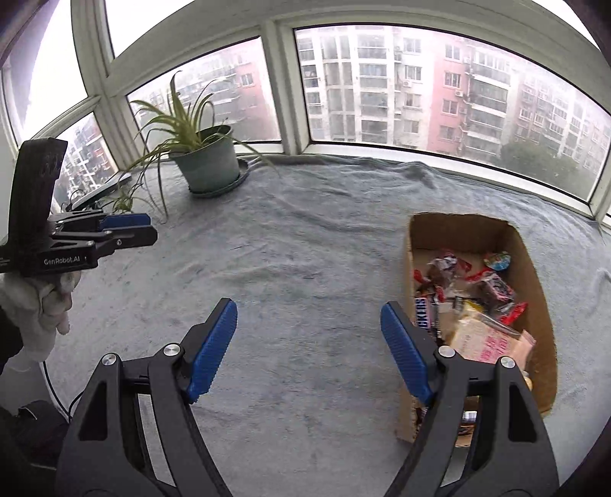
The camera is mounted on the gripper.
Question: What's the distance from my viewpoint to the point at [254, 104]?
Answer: approximately 0.508 m

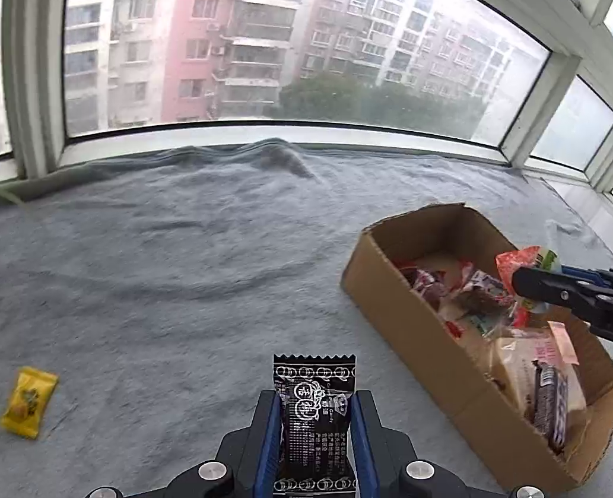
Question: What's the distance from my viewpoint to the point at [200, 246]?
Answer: approximately 0.313 m

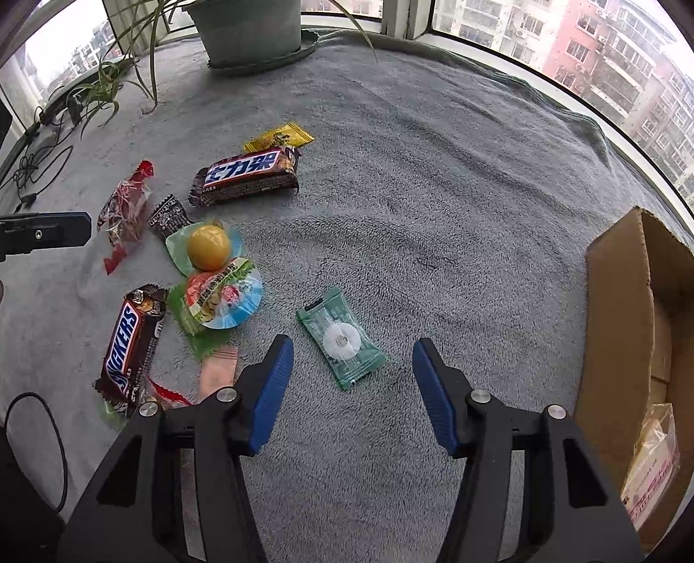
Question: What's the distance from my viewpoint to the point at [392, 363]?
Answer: approximately 0.131 m

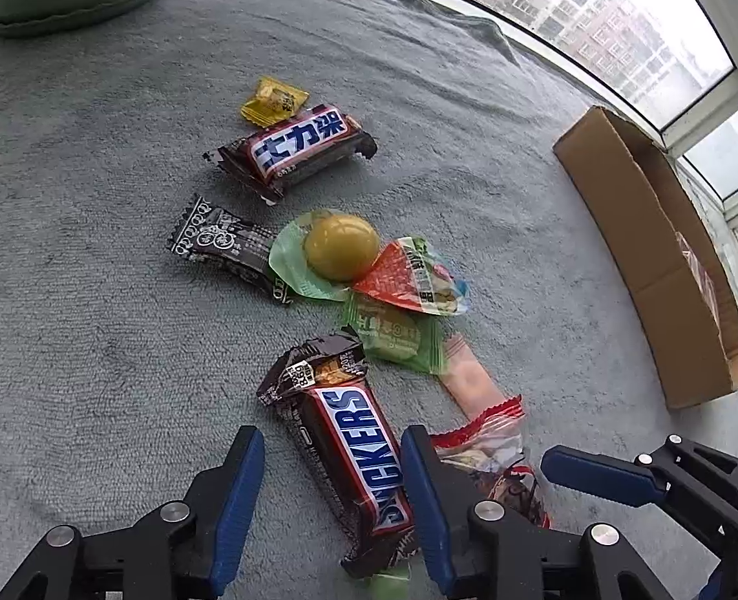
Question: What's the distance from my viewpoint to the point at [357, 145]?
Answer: approximately 0.182 m

